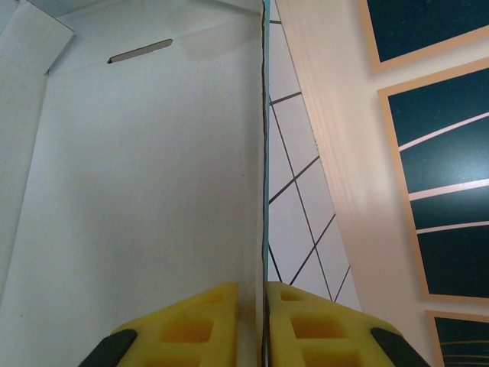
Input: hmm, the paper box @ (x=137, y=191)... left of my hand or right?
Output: Left
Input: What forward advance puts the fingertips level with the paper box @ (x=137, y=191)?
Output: 40 mm
